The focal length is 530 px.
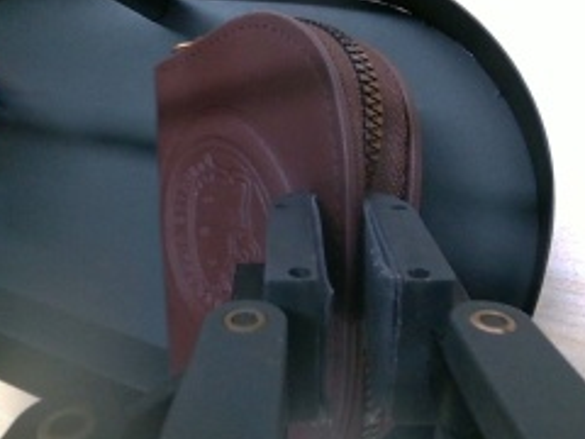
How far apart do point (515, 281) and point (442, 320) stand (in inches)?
3.43

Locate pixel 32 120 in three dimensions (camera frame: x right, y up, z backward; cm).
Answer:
(-10.8, 4.1, -21.8)

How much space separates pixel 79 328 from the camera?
0.679 ft

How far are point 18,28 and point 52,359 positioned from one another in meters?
0.14

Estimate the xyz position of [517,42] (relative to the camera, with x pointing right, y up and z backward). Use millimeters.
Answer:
(67, 53, -156)

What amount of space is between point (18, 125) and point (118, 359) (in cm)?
10.7

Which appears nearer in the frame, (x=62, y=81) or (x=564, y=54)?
(x=564, y=54)

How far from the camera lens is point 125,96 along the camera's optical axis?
0.662ft

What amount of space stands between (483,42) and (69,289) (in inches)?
6.79

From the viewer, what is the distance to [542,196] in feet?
0.49

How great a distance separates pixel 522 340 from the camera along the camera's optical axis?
6.7cm

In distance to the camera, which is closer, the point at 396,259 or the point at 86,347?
the point at 396,259

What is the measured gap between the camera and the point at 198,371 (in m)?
0.06

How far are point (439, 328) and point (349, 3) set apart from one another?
12.7 cm

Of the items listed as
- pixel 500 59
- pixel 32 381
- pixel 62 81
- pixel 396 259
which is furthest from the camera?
pixel 62 81

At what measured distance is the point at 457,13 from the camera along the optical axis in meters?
0.15

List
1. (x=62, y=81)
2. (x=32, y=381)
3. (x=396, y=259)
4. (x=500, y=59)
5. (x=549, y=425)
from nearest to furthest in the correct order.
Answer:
(x=549, y=425) < (x=396, y=259) < (x=500, y=59) < (x=32, y=381) < (x=62, y=81)

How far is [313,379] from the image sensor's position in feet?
0.26

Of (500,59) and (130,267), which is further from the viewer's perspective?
(130,267)

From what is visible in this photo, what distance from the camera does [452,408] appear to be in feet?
0.24

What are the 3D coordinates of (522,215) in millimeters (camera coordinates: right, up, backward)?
(66, 1, -153)

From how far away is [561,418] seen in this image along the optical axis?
0.05 metres

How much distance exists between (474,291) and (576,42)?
0.255ft
